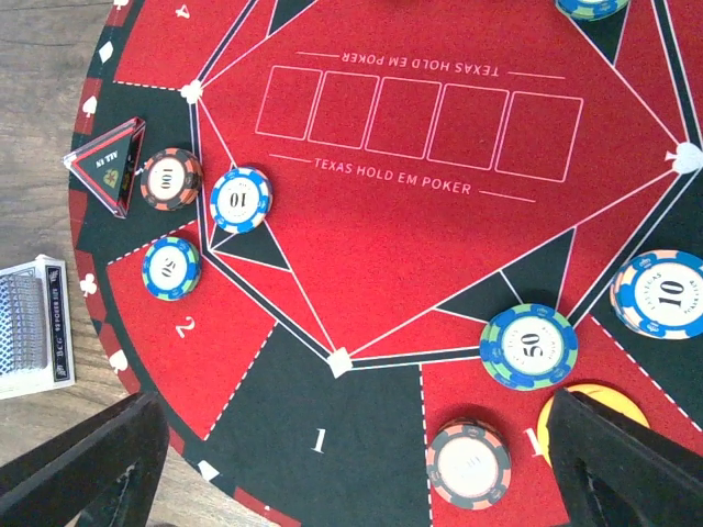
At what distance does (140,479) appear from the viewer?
3.33 inches

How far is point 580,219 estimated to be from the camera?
0.708ft

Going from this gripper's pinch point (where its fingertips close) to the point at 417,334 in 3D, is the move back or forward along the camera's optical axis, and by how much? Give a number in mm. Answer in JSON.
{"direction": "forward", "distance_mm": 137}

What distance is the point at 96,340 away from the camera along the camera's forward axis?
29.5cm

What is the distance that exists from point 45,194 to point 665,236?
0.402 metres

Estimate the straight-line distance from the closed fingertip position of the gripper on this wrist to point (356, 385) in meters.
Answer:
0.148

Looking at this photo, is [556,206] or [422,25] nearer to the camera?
[556,206]

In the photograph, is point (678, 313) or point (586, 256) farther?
point (586, 256)

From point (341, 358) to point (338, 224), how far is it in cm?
7.7

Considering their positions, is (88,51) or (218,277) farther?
(88,51)

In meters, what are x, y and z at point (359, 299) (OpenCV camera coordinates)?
(0.006, 0.020, 0.244)

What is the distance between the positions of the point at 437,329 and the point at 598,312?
0.079 meters

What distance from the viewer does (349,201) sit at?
0.251 metres

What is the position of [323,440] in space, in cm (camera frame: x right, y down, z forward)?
(-1.5, 10.0, 24.1)

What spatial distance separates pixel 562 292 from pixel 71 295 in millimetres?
320

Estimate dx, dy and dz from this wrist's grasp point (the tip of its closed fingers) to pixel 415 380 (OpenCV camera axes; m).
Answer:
(0.034, 0.029, 0.135)

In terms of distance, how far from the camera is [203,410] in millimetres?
264

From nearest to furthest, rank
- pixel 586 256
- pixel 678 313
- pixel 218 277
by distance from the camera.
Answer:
pixel 678 313 < pixel 586 256 < pixel 218 277

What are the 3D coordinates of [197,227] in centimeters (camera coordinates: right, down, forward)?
(-9.9, -2.3, 27.8)

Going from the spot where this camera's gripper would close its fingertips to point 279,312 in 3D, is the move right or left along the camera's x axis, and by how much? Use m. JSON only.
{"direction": "left", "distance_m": 0.043}

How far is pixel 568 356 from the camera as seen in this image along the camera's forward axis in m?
0.199

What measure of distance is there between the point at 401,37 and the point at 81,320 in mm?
285

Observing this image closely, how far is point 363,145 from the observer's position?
25.2cm

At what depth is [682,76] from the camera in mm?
209

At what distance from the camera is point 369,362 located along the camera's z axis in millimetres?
238

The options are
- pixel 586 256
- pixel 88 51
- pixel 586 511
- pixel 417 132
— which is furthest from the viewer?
pixel 88 51
